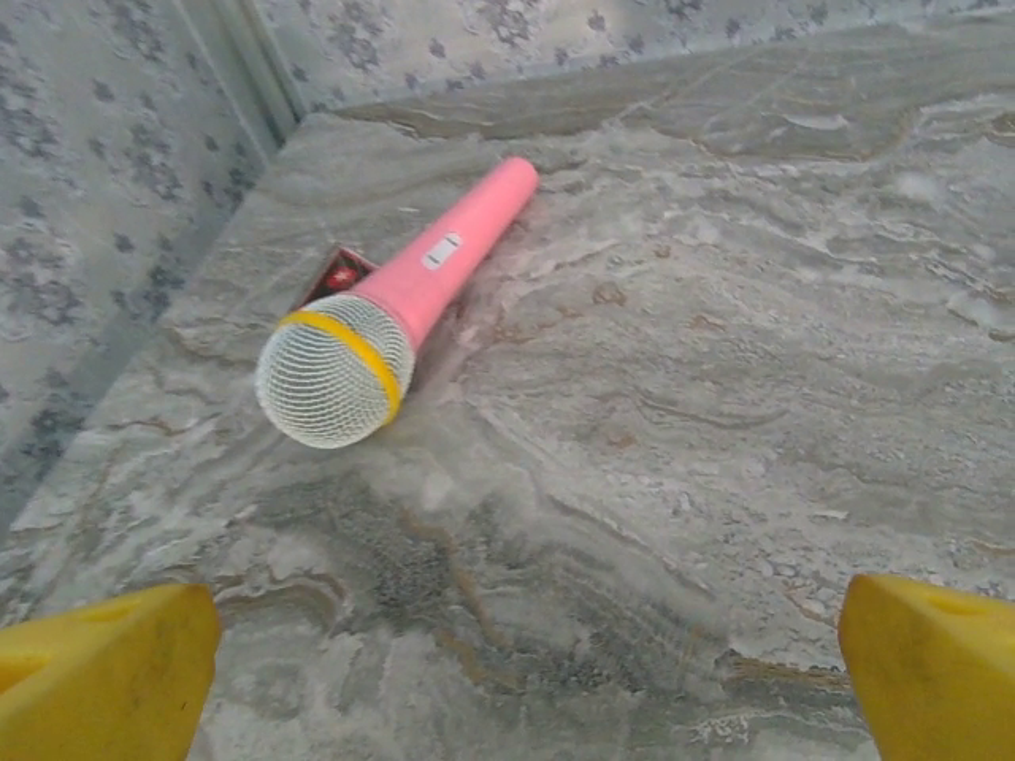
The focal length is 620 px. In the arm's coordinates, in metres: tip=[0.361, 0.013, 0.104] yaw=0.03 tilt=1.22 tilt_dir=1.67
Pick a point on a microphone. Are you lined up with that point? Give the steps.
Microphone: at (337, 363)
Spot straight below the gripper: (589, 759)
Error right in the image ≈ -0.071 m
Error up in the image ≈ 0.110 m
Image right, in the arm's axes = (cos(yaw), sin(yaw)) = (cos(0.03), sin(0.03)) = (1.000, 0.030)
Image up, in the arm's axes = (-sin(yaw), cos(yaw)) = (-0.030, 1.000)
Move = error right · image right + error up · image up = -0.071 · (1.000, 0.030) + 0.110 · (-0.030, 1.000) = (-0.074, 0.108) m
Target = tip + move = (0.361, 0.013) + (-0.074, 0.108) = (0.287, 0.121) m
Length of the move = √((-0.074)² + 0.108²) = 0.131 m
Lined up (within 0.02 m)? 0.131 ≥ 0.02, so no
